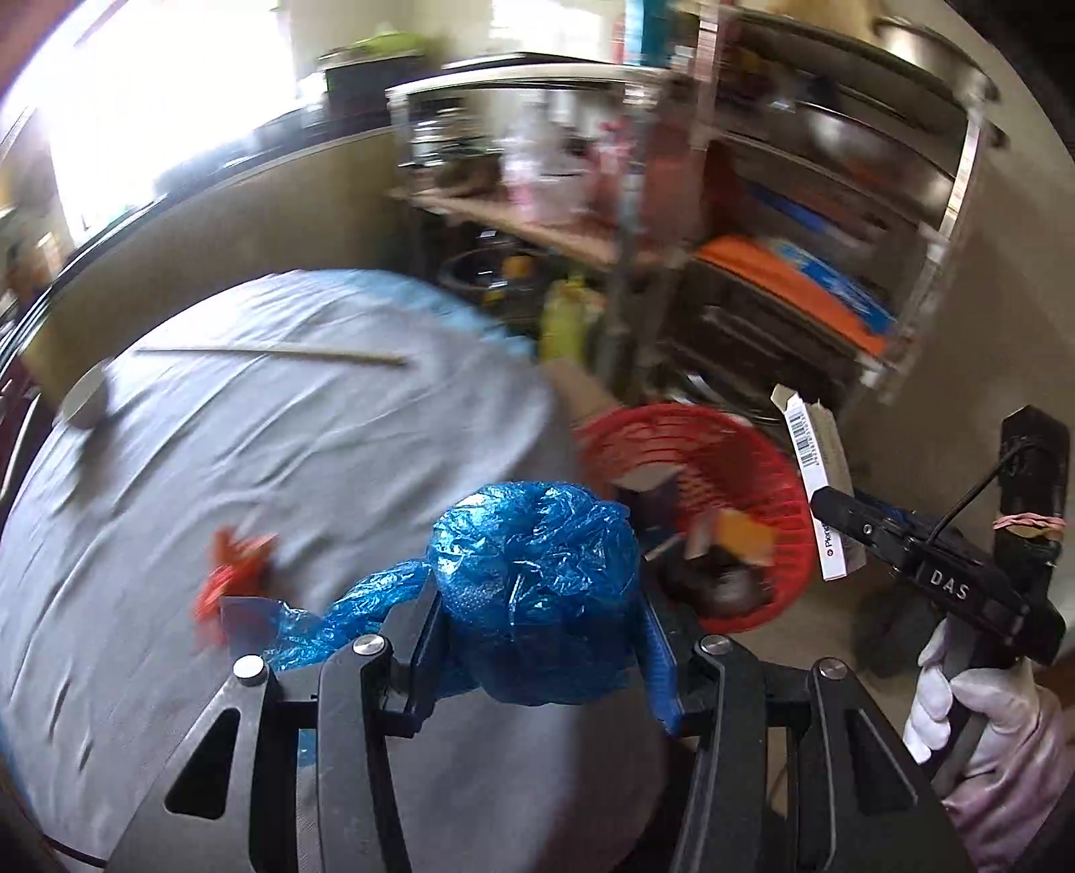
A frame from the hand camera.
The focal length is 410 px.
Q1. Teleop here, how wide is the blue plastic bag @ 535,565 so I can set the jaws?
(A) 47 mm (B) 80 mm
A1. (A)

Q2. please estimate depth for the blue plastic bag @ 535,565
(A) 168 mm (B) 96 mm
A2. (B)

